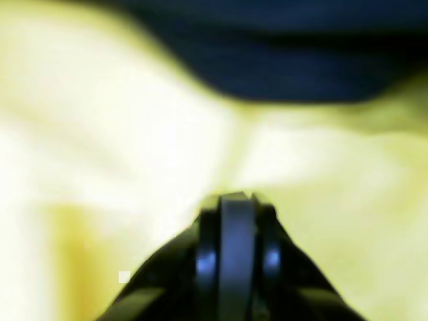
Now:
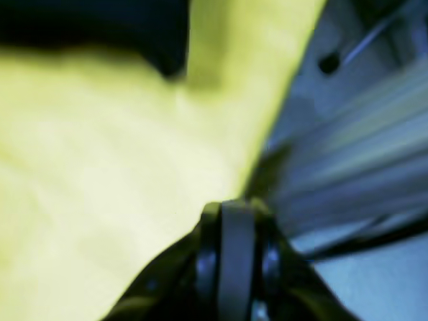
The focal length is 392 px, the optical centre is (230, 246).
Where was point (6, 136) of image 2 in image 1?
[303, 238]
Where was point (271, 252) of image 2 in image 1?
on the gripper
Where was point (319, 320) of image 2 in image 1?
on the gripper
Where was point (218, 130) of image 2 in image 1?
out of view
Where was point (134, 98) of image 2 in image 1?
out of view
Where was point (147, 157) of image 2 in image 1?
out of view
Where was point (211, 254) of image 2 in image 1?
on the gripper
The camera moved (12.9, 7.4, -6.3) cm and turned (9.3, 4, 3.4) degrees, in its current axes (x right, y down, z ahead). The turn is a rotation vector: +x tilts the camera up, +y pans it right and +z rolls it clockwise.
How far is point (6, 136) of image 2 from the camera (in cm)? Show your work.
Match in image 1: (303, 238)
Lens distortion: small
Without the rotation = (303, 238) rotated by (-9.3, -4, -3.4) degrees = (277, 298)
Parallax in x = 277 − 6 = 271 px
Pixels from centre = 277 − 230 = 47 px
Depth = (focal length × move right − pixels from centre × move ahead) / parallax = (392 × 12.9 − 47 × (-6.3)) / 271 = (5056.8 − (-296.1)) / 271 = 5352.9 / 271 = 19.8 cm
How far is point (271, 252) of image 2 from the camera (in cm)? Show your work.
Match in image 1: it moves with the camera, so can't triangulate
Depth by eye ≈ 9.4 cm
